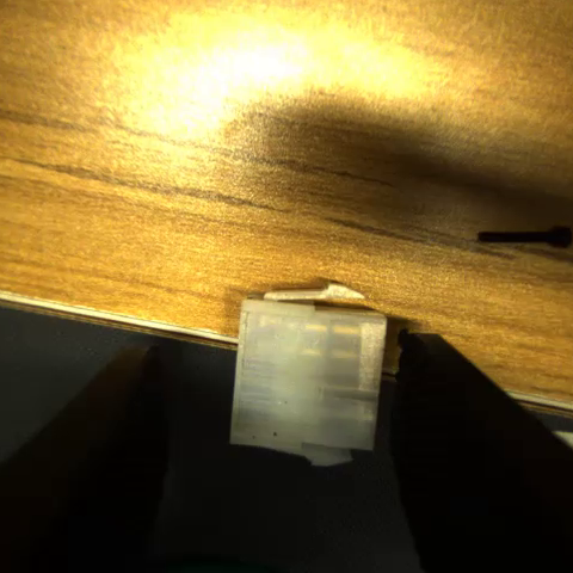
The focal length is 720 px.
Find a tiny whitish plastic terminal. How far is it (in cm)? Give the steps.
Position in the image: (308, 367)
Edges: (299, 454), (315, 306)
Span in the image = √((315 − 299)² + (454 − 306)²) = 149 px
Real span ≈ 2.9 cm
Depth = focal length × real span ÷ span in the image = 720 × 2.9 ÷ 149 = 14.0 cm
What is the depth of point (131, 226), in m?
0.142
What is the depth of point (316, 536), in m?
0.153
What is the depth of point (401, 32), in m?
0.134
